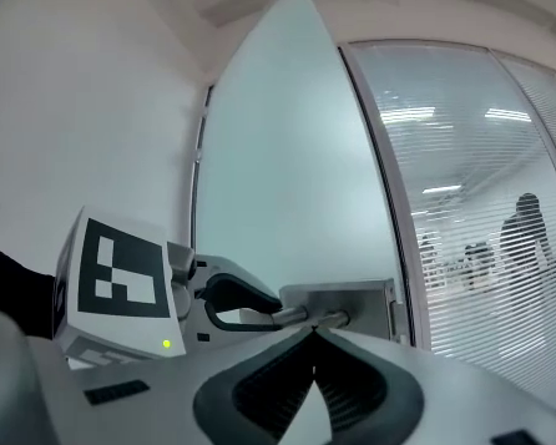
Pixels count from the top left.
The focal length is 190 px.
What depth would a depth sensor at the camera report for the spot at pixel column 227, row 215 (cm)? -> 82.0
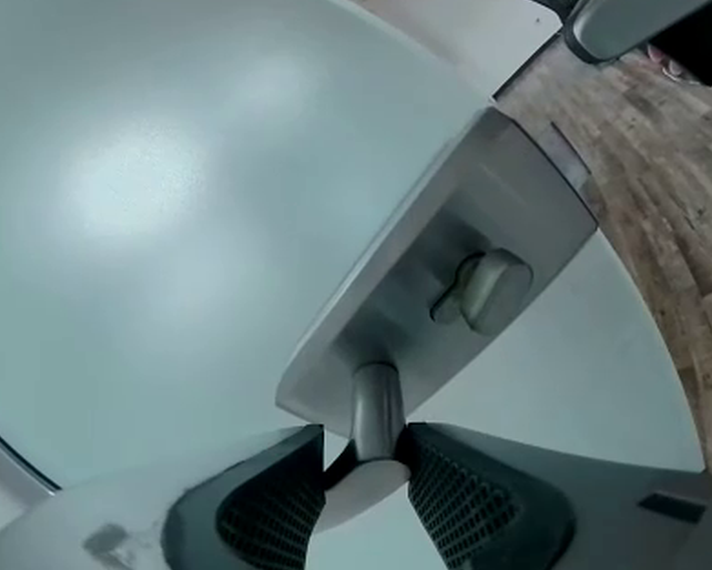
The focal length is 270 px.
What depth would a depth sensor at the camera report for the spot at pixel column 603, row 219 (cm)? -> 104.0
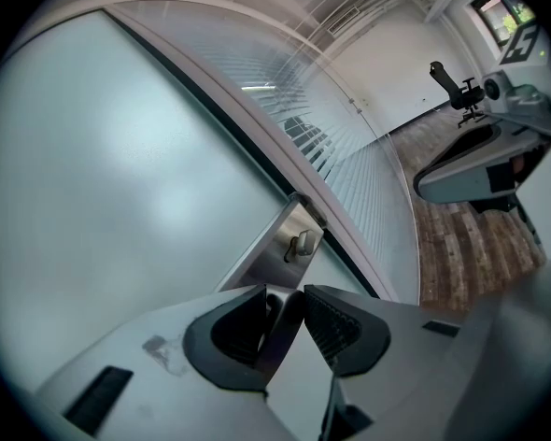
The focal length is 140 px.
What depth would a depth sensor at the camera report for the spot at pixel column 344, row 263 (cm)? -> 23.8
